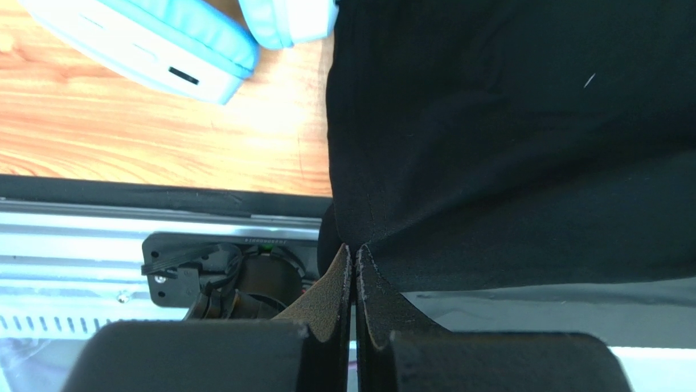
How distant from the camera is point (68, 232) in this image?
30.7 centimetres

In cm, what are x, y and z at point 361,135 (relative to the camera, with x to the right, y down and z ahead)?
(1.0, -4.5, 27.7)

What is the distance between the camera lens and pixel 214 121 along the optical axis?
0.891 ft

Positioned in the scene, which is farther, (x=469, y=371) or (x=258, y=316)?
(x=258, y=316)

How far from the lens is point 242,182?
11.50 inches

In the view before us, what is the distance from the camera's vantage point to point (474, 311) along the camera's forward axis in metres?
0.345

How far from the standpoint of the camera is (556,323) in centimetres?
35.3

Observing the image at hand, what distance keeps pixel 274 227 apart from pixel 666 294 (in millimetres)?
375

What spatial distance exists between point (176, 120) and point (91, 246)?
14.0 centimetres

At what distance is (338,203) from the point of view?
0.287m

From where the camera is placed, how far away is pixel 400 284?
30.9 cm

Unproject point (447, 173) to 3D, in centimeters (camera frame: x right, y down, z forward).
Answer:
(7.7, -1.7, 28.5)

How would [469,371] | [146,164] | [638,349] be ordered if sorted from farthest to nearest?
[638,349] → [146,164] → [469,371]

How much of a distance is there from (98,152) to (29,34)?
0.083m

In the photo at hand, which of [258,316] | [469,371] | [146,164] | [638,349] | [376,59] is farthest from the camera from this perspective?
[638,349]

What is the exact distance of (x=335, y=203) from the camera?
287mm

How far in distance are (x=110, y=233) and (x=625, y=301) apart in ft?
1.549

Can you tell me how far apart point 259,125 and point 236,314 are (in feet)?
0.461

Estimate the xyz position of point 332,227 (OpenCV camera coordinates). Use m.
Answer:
(-0.013, 0.026, 0.303)

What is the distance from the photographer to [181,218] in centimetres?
30.3

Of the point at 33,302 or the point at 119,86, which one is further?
the point at 33,302

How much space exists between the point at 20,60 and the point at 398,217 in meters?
0.283

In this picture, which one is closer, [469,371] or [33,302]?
[469,371]
